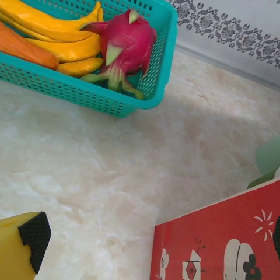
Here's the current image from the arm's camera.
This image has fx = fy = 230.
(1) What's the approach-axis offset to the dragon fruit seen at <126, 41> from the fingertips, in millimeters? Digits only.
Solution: 345
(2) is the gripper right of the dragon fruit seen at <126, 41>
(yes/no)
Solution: yes
